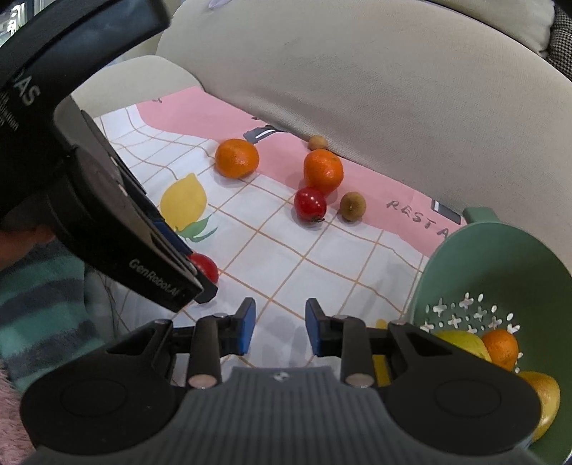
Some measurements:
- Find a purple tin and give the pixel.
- I'd need a view that shows the purple tin, and this one doesn't.
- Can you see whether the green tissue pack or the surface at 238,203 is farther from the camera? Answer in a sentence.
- I don't see a green tissue pack.
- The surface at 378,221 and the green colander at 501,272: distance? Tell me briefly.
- Looks like 4.9 inches.
